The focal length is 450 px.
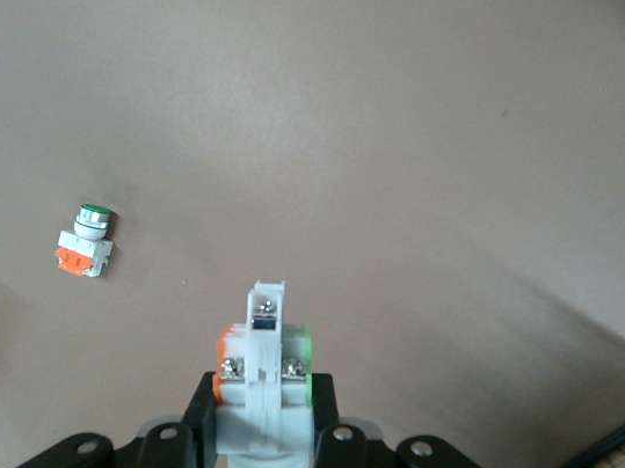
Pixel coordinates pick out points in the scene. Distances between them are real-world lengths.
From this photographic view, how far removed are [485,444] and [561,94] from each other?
0.297 meters

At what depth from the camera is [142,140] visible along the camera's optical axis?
1.348ft

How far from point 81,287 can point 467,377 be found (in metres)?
0.368

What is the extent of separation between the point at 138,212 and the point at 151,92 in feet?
0.365

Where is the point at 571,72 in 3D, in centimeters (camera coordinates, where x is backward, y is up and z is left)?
(-36.1, 12.7, -20.2)

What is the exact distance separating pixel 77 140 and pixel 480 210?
372 millimetres

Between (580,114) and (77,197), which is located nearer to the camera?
(580,114)

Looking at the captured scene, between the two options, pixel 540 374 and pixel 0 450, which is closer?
pixel 540 374

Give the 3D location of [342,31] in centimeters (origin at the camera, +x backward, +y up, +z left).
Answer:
(-38.2, 17.0, -2.5)

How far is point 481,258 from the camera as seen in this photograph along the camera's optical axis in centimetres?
37.8

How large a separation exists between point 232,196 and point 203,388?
27.4 cm

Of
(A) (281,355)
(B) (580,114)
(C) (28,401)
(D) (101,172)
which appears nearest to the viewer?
(A) (281,355)

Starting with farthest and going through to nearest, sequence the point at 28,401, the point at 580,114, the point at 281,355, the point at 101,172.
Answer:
1. the point at 28,401
2. the point at 101,172
3. the point at 580,114
4. the point at 281,355

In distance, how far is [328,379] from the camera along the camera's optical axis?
154 mm

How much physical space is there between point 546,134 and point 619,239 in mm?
101

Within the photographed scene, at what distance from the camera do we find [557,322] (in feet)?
1.224

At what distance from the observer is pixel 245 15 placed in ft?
1.283

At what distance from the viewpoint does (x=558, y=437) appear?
378 millimetres

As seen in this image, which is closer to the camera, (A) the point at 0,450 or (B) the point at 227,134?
(B) the point at 227,134

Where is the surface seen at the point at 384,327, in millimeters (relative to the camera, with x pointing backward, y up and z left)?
(-392, -81, -62)

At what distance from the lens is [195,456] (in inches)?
4.66

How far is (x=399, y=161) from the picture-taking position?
382 millimetres

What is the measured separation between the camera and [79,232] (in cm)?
39.9
